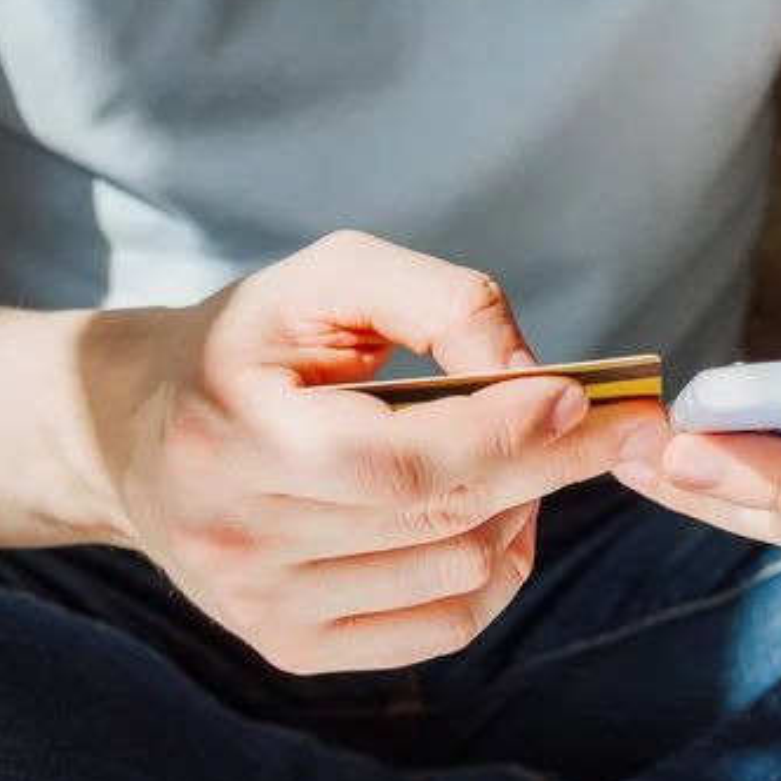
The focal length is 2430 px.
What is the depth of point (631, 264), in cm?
77.1
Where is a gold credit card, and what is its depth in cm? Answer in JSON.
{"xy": [584, 372], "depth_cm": 53.9}
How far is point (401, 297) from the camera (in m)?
0.563
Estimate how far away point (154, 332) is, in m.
0.605
